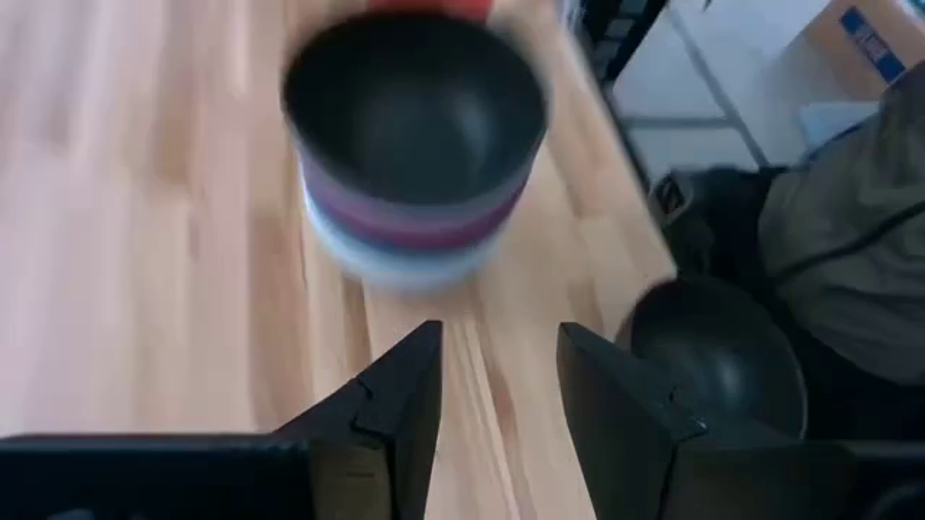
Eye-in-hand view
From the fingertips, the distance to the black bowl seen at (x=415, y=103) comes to 22.8 centimeters.
